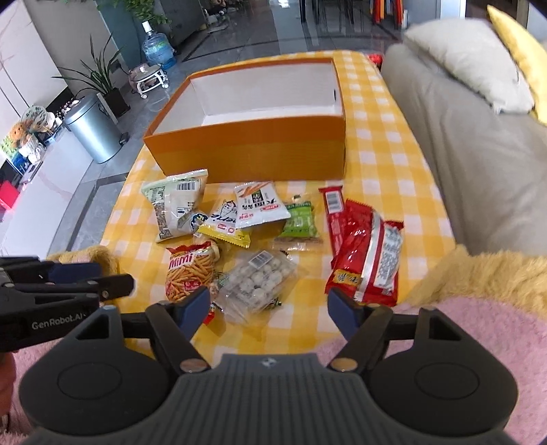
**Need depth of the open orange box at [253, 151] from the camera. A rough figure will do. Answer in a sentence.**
The open orange box at [253, 151] is at a depth of 34 centimeters.

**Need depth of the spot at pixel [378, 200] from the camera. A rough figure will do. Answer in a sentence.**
The spot at pixel [378, 200] is at a depth of 34 centimeters.

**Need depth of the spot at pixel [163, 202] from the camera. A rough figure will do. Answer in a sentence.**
The spot at pixel [163, 202] is at a depth of 32 centimeters.

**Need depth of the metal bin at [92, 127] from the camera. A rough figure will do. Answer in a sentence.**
The metal bin at [92, 127] is at a depth of 109 centimeters.

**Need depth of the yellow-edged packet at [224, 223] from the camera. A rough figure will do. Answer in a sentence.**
The yellow-edged packet at [224, 223] is at a depth of 32 centimeters.

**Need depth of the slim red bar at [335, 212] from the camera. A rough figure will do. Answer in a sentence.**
The slim red bar at [335, 212] is at a depth of 32 centimeters.

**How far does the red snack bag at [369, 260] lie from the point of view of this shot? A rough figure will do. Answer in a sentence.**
The red snack bag at [369, 260] lies at roughly 27 centimeters from the camera.

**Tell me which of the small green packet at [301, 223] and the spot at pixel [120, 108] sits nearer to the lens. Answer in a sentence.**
Of the small green packet at [301, 223] and the spot at pixel [120, 108], the one in front from the camera's view is the small green packet at [301, 223].

